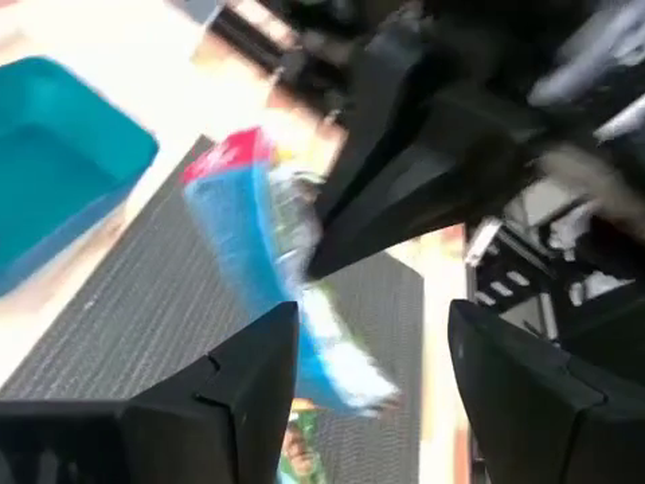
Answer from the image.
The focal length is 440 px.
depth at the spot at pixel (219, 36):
67.6 centimeters
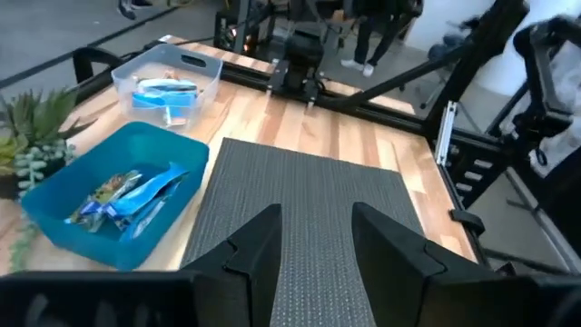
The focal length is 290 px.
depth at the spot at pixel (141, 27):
296.8 centimeters
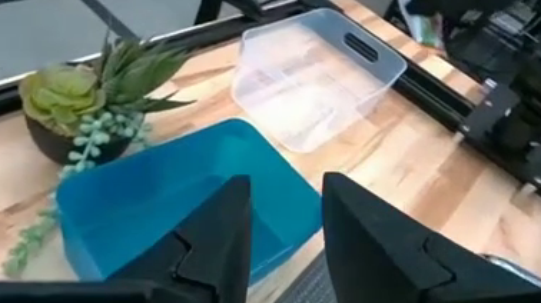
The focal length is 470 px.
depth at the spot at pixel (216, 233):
7.5 centimeters
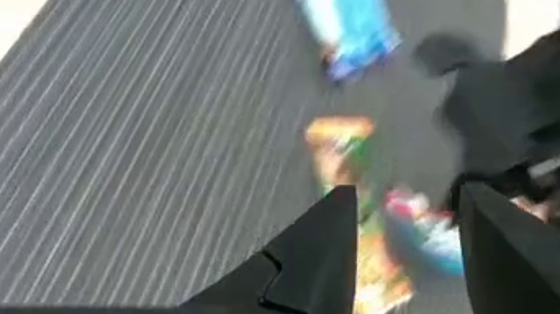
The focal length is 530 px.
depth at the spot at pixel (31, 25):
32.1 centimeters
